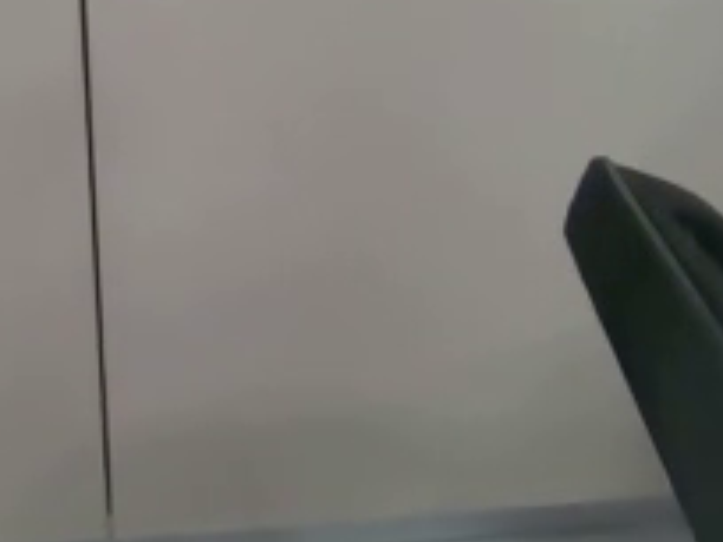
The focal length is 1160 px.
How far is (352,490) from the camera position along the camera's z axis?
72.0cm

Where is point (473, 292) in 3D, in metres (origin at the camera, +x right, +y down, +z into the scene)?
(0.054, 0.011, 0.628)

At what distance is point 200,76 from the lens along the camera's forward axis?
19.43 inches

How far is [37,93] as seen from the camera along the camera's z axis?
1.558 feet

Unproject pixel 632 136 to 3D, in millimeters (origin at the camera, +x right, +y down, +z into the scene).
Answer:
(122, -63, 584)

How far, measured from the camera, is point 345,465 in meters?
0.703

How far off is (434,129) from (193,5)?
0.135 m

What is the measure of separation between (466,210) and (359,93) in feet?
0.314

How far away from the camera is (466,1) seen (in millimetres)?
507

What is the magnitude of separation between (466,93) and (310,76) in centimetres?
7.4

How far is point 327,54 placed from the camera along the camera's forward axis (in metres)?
0.504

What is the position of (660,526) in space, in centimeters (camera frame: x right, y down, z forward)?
(20.9, 18.6, 90.8)

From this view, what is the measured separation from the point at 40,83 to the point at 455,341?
0.283m

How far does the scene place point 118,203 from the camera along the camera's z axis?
52.6cm

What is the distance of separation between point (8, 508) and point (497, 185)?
13.15 inches

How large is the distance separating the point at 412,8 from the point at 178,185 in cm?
13.0

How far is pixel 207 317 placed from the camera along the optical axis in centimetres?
59.0

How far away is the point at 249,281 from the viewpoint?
583 millimetres
